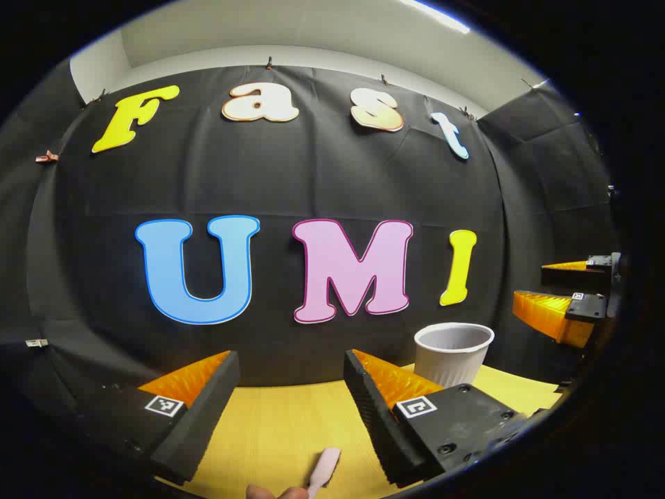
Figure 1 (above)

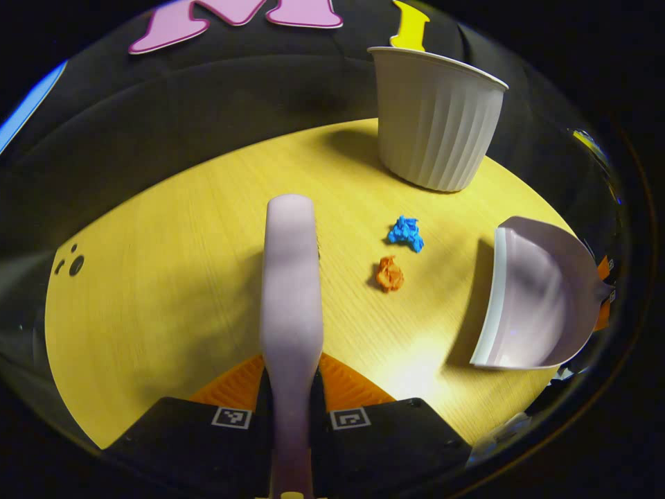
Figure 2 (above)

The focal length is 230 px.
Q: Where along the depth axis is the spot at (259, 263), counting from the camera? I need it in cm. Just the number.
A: 23.0
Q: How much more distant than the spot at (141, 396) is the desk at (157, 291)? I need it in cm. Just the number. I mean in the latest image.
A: 8.2
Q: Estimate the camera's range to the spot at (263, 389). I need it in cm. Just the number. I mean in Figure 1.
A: 51.3
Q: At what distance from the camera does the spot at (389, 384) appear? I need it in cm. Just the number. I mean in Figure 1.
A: 9.2
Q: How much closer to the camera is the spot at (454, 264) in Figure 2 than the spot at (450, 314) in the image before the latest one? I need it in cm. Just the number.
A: 43.9
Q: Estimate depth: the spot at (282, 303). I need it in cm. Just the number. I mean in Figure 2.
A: 10.9
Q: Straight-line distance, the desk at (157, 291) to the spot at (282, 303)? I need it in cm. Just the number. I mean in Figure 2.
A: 20.0
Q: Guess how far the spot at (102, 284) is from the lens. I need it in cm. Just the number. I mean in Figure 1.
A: 29.7
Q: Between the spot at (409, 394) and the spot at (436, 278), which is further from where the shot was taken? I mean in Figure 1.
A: spot at (436, 278)
